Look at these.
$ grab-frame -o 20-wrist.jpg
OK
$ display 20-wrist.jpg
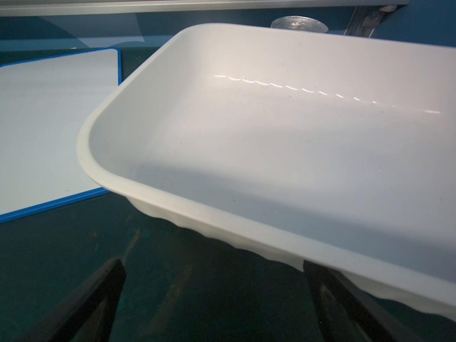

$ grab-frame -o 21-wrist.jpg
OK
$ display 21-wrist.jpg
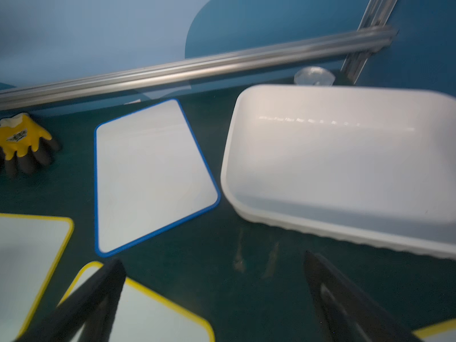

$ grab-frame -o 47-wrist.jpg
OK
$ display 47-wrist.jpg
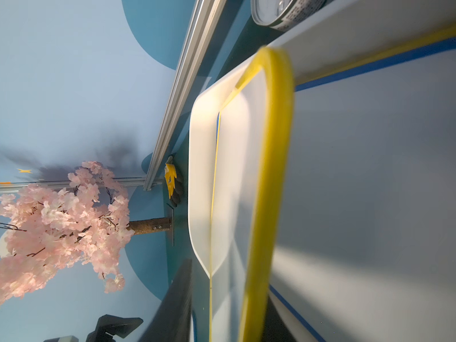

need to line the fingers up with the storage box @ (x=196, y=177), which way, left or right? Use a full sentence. Compared with the jaws, the storage box @ (x=196, y=177) is off to the left.
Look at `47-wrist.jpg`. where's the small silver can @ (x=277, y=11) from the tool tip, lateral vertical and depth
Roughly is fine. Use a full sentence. Using the gripper's own axes, the move from the fingertips to the small silver can @ (x=277, y=11) is 5 cm to the right, 12 cm up and 13 cm forward.
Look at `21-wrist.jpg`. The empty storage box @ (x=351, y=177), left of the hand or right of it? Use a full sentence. To reach the empty storage box @ (x=351, y=177), the hand has to go right.
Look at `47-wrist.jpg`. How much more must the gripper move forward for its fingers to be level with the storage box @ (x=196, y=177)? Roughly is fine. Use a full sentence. Only counting the approach direction, the storage box @ (x=196, y=177) is forward of the fingertip plane by 24 cm.
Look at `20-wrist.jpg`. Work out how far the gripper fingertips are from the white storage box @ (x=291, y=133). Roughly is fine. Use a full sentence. Measured at the fingertips, my distance to the white storage box @ (x=291, y=133) is 18 cm.
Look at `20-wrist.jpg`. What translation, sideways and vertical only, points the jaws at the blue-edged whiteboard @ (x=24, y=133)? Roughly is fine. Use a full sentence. To aim the arm at the blue-edged whiteboard @ (x=24, y=133), jog it 23 cm to the left and 1 cm up.
